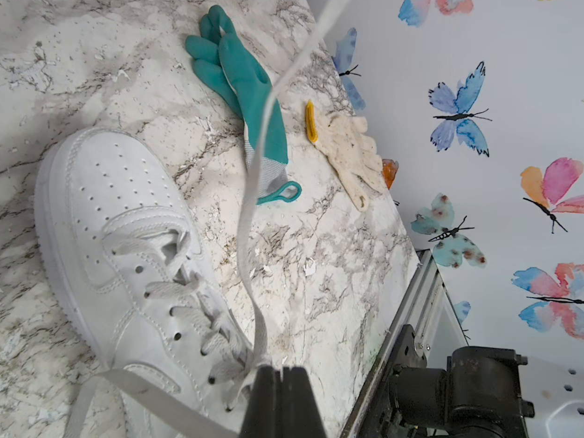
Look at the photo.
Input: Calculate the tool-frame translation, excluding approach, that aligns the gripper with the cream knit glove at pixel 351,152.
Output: 120mm right; 70mm down
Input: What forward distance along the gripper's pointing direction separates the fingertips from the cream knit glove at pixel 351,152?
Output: 423mm
